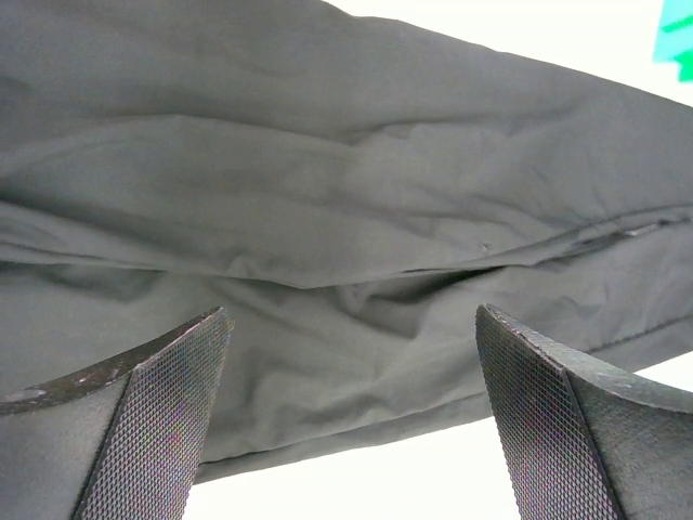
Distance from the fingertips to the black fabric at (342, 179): 20.1 cm.
